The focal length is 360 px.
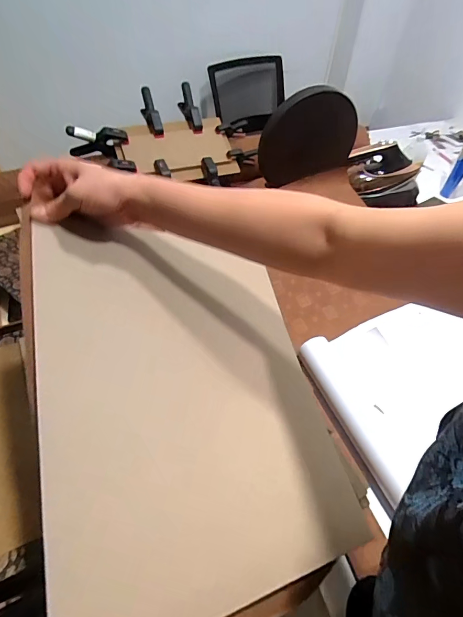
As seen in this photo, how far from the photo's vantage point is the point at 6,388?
1.640 ft

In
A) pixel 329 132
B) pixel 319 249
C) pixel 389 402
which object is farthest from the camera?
pixel 329 132

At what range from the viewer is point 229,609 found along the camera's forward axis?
331 millimetres

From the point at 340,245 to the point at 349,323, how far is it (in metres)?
0.53

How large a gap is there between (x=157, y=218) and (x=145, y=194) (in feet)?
0.10

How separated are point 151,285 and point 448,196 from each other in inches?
48.91

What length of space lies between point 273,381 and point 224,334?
91 mm

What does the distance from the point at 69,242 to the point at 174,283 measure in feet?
0.44

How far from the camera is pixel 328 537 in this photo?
39.4 centimetres

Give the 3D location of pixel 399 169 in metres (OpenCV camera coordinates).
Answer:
(0.509, -0.420, 1.093)

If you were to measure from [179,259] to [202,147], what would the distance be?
743 millimetres

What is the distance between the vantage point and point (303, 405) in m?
0.49

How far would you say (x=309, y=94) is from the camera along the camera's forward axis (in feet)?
2.85

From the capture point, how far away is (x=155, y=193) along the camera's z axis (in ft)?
1.33

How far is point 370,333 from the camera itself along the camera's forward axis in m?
0.79

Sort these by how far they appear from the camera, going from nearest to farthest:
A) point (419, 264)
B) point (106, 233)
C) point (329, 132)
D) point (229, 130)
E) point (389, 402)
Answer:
point (419, 264), point (106, 233), point (389, 402), point (329, 132), point (229, 130)

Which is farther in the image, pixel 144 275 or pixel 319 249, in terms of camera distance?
pixel 144 275

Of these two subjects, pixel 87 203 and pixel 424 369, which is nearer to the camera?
pixel 87 203

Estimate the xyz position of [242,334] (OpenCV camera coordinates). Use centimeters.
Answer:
(1.6, 3.6, 49.9)

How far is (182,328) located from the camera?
46.7 cm

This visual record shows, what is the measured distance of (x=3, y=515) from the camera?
0.41 meters

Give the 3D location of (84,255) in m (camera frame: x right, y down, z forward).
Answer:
(-0.173, -0.062, 0.423)

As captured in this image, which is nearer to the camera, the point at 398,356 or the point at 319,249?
the point at 319,249
